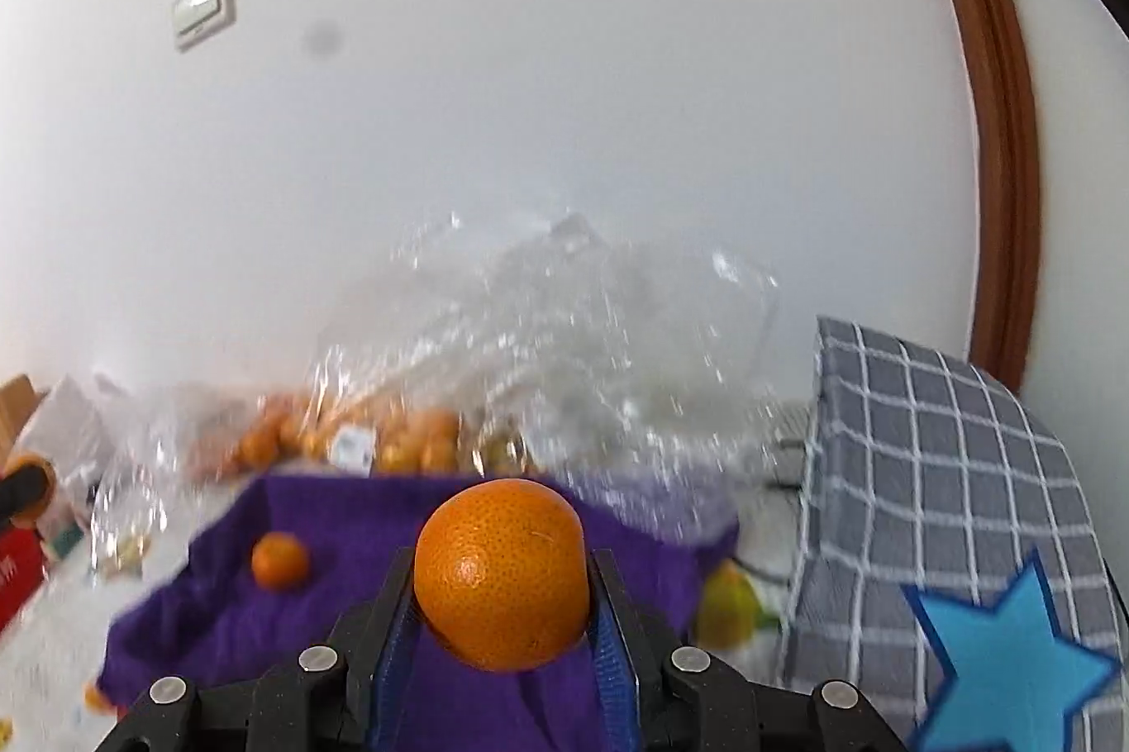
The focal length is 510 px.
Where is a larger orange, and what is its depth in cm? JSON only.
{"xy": [501, 573], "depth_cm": 9.5}
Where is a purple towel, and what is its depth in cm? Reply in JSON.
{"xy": [494, 737], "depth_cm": 21.2}
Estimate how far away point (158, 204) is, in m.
0.479
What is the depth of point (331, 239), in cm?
47.2
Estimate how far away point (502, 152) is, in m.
0.405
